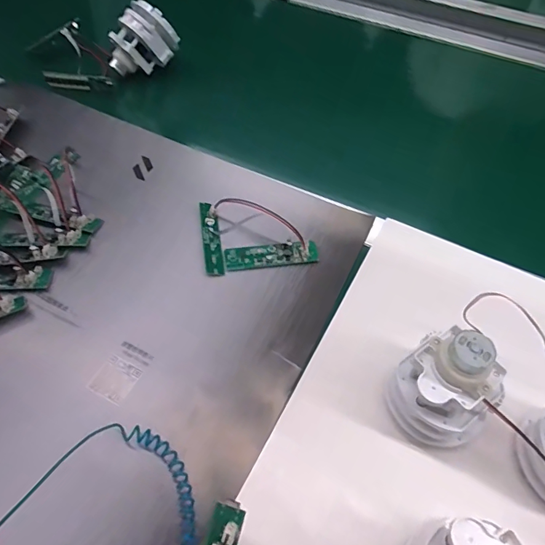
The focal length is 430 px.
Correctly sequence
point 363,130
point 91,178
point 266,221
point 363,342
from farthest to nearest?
point 363,130 → point 91,178 → point 266,221 → point 363,342

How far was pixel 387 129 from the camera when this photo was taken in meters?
1.43

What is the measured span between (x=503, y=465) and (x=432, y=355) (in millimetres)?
101

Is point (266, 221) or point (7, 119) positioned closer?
point (266, 221)

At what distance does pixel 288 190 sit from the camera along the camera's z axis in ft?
1.45

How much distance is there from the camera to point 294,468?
0.951ft

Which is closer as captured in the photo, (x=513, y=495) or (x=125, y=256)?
(x=513, y=495)

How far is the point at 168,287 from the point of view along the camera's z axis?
364mm

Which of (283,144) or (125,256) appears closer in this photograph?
(125,256)

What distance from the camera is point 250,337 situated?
341 mm

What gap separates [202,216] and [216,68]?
973 millimetres

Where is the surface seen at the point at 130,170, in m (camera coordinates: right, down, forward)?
(-0.147, -0.106, 0.451)

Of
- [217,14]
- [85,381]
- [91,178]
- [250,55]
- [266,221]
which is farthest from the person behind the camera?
[250,55]

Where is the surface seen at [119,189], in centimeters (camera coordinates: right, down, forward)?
(-15.2, -8.3, 43.1)

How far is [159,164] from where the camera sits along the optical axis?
46.0 cm

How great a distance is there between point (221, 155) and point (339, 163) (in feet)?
1.32

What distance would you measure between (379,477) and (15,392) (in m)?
0.26

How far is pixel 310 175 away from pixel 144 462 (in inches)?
52.32

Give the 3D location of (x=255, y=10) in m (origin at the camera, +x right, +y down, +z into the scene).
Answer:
(-0.045, -0.695, 1.152)

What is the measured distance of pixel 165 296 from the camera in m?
0.36

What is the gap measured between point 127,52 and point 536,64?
86.7 cm

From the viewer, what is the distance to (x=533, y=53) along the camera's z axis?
0.93 m

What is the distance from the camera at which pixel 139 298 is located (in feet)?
1.16
